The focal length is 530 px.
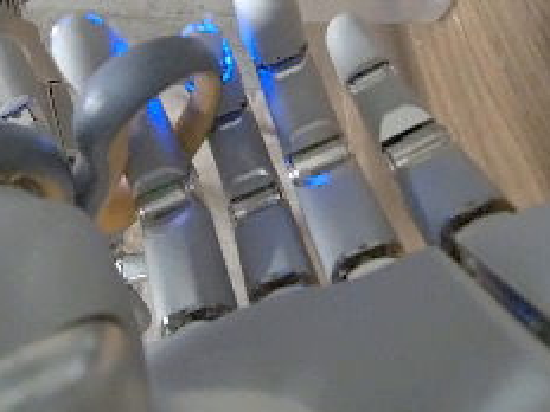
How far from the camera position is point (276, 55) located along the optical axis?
118 mm

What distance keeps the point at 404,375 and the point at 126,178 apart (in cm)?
7.1

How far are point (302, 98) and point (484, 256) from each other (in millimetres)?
51

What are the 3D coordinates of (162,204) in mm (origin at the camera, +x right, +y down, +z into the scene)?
(-24, 0, 107)

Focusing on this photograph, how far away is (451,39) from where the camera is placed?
0.982 feet

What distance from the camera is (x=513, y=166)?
0.234m

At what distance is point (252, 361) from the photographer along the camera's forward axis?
66mm

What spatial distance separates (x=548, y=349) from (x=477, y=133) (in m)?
0.217

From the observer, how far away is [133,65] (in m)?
0.099

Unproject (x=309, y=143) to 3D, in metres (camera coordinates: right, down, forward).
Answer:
(0.006, -0.012, 0.109)

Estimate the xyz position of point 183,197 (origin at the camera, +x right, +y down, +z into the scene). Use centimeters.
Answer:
(-1.9, -0.2, 10.8)

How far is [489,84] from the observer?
0.837 feet

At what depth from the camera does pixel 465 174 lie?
10.1 cm

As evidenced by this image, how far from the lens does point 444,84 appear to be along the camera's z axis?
0.308 metres

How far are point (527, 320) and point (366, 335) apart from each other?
2.0 centimetres

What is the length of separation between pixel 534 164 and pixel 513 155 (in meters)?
0.016

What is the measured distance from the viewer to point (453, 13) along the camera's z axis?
0.973ft

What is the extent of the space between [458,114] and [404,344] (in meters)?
0.242
